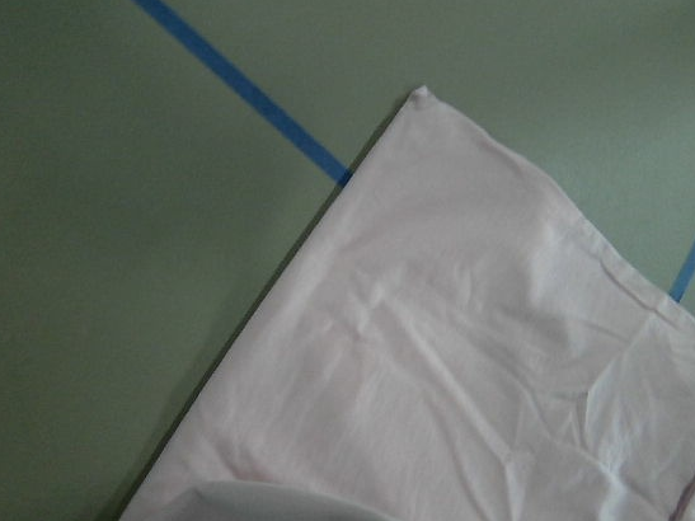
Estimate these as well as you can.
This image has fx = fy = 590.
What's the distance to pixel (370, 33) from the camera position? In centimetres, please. 33.3 centimetres
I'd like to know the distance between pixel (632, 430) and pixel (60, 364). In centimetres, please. 32.0 centimetres
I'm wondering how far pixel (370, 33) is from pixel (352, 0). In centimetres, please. 2.1 centimetres
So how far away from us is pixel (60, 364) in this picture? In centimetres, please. 26.5 centimetres
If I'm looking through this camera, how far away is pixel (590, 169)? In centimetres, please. 37.0 centimetres
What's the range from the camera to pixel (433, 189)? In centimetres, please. 33.4 centimetres
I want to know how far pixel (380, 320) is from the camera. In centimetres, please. 31.5 centimetres
